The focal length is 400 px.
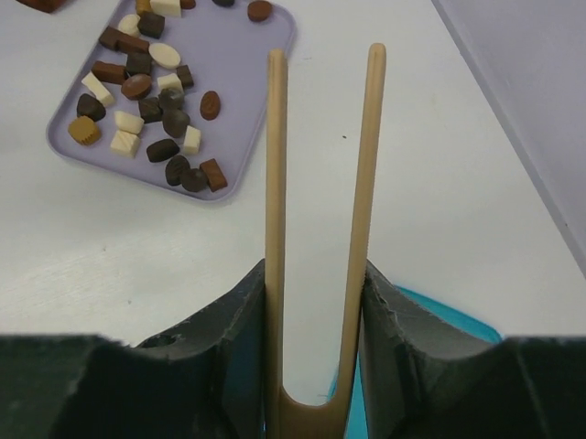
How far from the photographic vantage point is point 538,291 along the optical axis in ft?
1.637

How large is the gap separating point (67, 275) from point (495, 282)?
1.650 ft

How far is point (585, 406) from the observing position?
1.15 inches

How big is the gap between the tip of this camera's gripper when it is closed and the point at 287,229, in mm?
325

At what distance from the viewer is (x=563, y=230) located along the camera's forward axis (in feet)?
1.748

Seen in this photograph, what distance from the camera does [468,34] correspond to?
59.8 centimetres

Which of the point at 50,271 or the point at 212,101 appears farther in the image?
the point at 212,101

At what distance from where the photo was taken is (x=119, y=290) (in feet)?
1.412

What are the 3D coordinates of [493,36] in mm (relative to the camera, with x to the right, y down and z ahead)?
(295, -269, 559)

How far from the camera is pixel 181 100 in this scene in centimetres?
47.9

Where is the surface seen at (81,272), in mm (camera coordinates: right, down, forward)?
(-222, 56, 431)

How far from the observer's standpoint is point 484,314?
1.574 ft

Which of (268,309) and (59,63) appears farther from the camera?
(59,63)

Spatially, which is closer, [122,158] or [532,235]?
[122,158]

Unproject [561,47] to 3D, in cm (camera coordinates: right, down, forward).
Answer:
(33.7, -21.6, 47.1)

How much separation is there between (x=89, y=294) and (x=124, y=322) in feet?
0.155

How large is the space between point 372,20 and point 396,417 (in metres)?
0.626

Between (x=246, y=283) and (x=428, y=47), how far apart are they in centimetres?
59.7

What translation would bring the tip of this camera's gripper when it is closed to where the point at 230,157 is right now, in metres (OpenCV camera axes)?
(-0.083, -0.092, 0.338)

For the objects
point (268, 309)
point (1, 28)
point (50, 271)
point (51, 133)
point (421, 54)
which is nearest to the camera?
point (268, 309)

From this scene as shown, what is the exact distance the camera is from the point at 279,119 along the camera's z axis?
0.369 feet

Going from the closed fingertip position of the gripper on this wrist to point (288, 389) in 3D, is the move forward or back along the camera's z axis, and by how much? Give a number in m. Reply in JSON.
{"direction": "forward", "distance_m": 0.275}

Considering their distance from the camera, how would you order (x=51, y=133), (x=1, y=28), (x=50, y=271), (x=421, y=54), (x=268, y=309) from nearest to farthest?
(x=268, y=309), (x=50, y=271), (x=51, y=133), (x=1, y=28), (x=421, y=54)

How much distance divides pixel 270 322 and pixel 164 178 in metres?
0.391

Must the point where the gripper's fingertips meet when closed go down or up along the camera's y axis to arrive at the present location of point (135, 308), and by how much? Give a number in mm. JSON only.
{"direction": "down", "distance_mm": 77}

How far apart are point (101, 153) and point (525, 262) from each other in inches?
21.57

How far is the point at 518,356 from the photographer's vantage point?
0.032 m
